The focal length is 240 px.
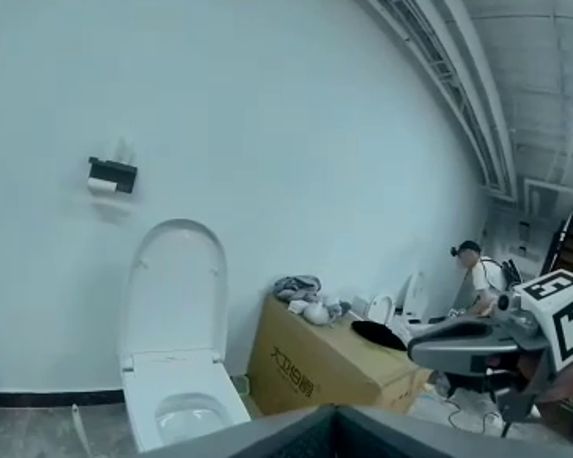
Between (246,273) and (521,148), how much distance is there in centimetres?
379.5

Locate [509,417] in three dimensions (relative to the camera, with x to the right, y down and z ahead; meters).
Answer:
(0.227, 0.188, 0.125)

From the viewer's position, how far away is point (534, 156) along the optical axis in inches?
87.69

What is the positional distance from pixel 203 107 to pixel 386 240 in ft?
5.309

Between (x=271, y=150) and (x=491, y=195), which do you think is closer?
(x=271, y=150)

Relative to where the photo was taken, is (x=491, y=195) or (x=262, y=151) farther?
(x=491, y=195)

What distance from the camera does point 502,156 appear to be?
2.293 meters

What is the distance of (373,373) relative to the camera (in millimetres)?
757

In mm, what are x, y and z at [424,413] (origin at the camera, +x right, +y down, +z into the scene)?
(1090, 1488, 1338)

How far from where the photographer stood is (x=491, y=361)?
141 millimetres

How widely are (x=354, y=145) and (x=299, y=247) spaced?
0.766 m

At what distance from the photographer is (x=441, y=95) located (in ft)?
6.590

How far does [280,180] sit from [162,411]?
117.8cm

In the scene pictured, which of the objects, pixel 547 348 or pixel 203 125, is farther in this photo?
pixel 203 125

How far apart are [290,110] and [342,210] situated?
691 mm

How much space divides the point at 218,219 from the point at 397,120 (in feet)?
5.017

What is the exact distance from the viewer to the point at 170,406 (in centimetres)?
71.7

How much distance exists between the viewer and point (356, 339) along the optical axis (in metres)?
1.100

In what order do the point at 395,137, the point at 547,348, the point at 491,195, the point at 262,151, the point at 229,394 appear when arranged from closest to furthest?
the point at 547,348 → the point at 229,394 → the point at 262,151 → the point at 395,137 → the point at 491,195

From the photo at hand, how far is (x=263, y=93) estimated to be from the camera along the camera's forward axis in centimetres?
115.2

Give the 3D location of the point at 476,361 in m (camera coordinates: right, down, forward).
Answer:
(0.168, 0.113, 0.146)

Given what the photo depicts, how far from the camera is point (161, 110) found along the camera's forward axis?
0.936 m

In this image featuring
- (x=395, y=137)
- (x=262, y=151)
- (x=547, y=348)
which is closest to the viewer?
(x=547, y=348)
